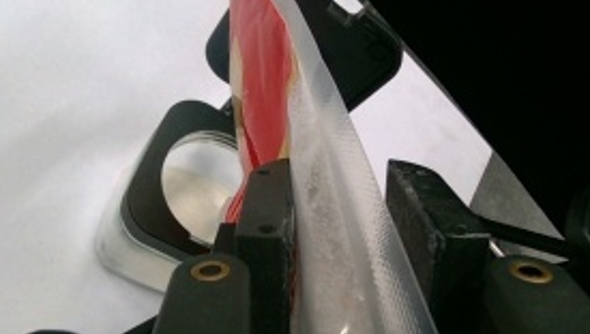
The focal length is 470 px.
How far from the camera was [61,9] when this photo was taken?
296 millimetres

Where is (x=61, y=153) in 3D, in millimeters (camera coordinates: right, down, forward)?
(-132, -8, 263)

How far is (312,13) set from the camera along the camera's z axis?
0.618ft

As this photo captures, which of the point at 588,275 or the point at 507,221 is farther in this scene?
the point at 507,221

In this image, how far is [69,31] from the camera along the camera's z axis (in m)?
0.29

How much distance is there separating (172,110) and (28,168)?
0.321 ft

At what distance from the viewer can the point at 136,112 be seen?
29.7 centimetres

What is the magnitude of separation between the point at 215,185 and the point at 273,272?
9.21 inches

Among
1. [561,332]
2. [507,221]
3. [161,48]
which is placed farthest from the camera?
[507,221]

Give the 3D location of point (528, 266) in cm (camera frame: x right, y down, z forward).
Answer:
(3.8, 1.6, 7.4)

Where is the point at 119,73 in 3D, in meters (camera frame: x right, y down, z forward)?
(-0.112, -0.059, 0.301)

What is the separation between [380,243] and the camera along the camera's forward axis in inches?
3.17

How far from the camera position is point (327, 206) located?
0.09 metres

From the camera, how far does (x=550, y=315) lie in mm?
64

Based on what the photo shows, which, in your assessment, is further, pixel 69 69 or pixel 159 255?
pixel 69 69

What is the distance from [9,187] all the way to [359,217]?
226 millimetres

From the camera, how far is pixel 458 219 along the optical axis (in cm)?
8.2

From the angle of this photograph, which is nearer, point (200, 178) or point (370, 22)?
point (370, 22)

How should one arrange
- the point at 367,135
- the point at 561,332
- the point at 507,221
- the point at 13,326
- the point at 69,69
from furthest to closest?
the point at 507,221 > the point at 367,135 > the point at 69,69 > the point at 13,326 > the point at 561,332

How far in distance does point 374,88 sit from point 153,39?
183mm

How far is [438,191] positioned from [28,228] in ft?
0.74

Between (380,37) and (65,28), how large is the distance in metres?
0.21

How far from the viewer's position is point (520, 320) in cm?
6.3
